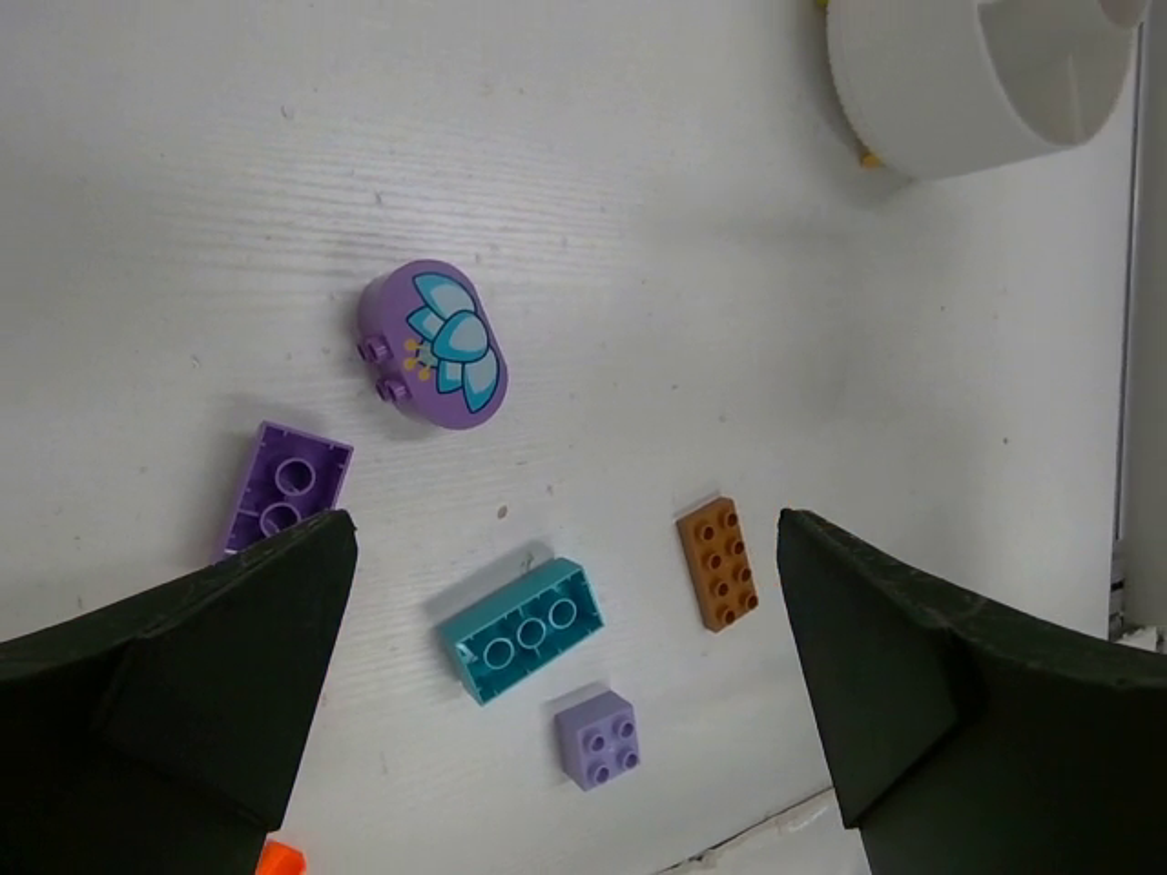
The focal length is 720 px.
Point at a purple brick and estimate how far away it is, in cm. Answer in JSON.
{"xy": [597, 728], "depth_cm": 32.3}
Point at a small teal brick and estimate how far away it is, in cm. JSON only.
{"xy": [544, 611], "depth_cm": 30.1}
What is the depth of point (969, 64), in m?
0.312
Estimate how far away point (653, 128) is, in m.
0.332
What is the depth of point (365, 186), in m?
0.269
